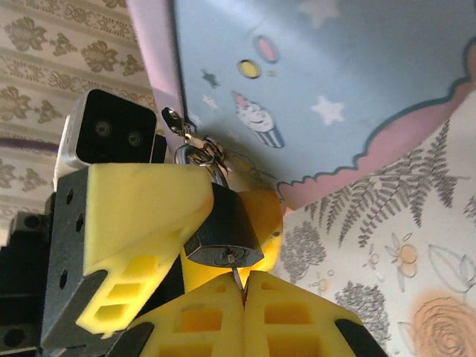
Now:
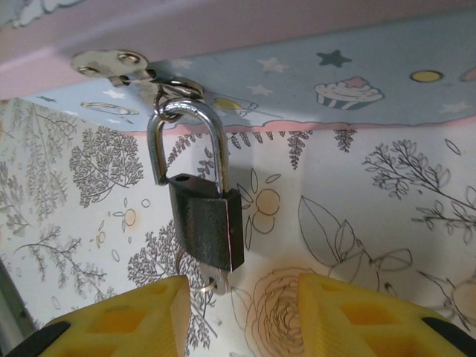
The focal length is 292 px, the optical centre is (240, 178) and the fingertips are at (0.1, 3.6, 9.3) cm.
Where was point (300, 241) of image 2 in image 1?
[437, 278]
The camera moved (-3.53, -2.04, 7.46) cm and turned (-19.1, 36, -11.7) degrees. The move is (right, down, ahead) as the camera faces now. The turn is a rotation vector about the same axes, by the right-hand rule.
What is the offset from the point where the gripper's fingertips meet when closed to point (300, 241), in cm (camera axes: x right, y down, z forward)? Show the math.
Match in image 1: (437, 278)
Lens distortion: small
With the camera's turn undone = (437, 278) rotated by (19.1, -36, 11.7) degrees = (216, 180)
Parallax in x = 216 - 300 = -84 px
Pixels from centre = 216 - 240 = -24 px
Depth = (focal length · move right - pixels from centre · move ahead) / parallax = (292 · (-3.53) - (-24) · 7.46) / (-84) = (-1030.76 - (-179.04)) / (-84) = -851.72 / (-84) = 10.1 cm
Right of the camera = (x - centre x) · depth / focal length = (300 - 240) · 10.1 / 292 = 2.1 cm
Down from the camera = (y - centre y) · depth / focal length = (241 - 178) · 10.1 / 292 = 2.2 cm
From the fingertips = (right, down, depth) - fingertips = (2.1, 2.2, 10.1) - (0.1, 3.6, 9.3) = (2.0, -1.4, 0.8) cm
Would the fingertips close on that exact spot? maybe
